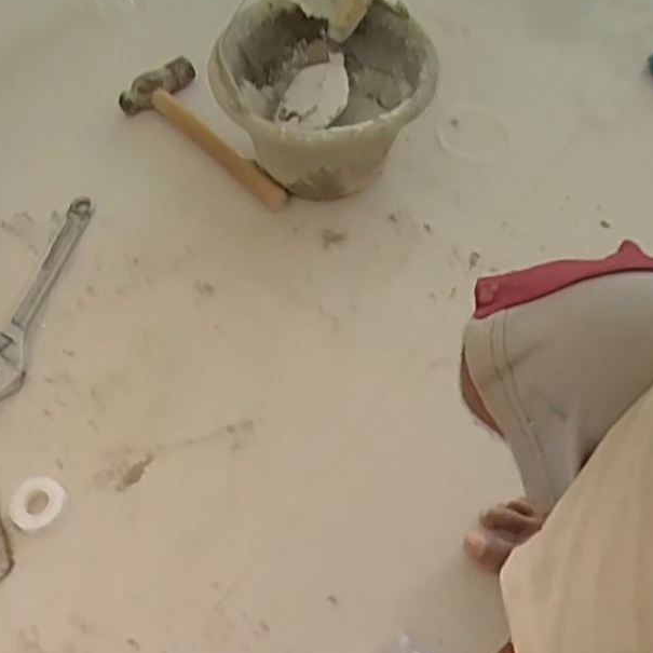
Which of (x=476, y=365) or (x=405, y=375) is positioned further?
(x=405, y=375)

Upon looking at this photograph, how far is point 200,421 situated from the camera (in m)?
0.759

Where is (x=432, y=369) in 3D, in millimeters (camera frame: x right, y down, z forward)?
(113, 46, 780)

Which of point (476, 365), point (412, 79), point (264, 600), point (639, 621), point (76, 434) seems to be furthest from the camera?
point (412, 79)

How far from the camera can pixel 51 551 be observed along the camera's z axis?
68.9 cm

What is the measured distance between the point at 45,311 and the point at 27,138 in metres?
0.316

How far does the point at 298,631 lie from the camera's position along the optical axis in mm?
658

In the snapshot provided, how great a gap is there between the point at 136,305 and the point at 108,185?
7.39 inches

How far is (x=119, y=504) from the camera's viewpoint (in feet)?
2.339

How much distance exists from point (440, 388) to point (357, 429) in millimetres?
98

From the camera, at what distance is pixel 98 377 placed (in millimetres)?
789

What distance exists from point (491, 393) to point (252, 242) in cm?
57.0

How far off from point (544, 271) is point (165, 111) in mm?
757

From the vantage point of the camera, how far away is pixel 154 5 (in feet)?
3.713

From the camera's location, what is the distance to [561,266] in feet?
1.170

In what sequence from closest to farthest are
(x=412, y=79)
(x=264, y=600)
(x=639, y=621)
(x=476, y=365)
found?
(x=639, y=621) < (x=476, y=365) < (x=264, y=600) < (x=412, y=79)

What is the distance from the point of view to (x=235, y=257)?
85.8 cm

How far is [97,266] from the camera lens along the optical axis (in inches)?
33.86

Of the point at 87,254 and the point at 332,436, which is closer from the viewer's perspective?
the point at 332,436

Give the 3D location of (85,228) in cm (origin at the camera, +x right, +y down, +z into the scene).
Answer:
(-30.1, -12.3, 89.2)

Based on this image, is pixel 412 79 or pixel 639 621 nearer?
pixel 639 621

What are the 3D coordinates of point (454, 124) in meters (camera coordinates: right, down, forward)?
(0.173, -0.272, 0.974)

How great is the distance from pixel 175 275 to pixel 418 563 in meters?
0.422
